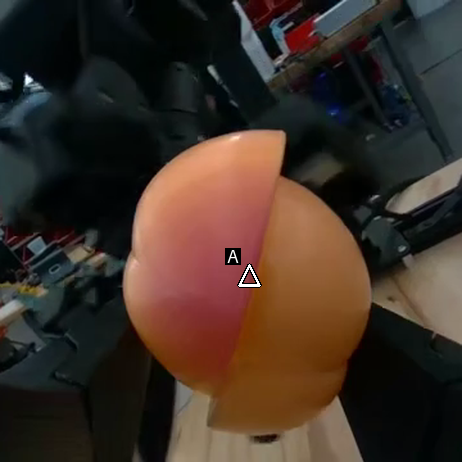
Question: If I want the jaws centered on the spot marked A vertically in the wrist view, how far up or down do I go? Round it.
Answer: 1in up.

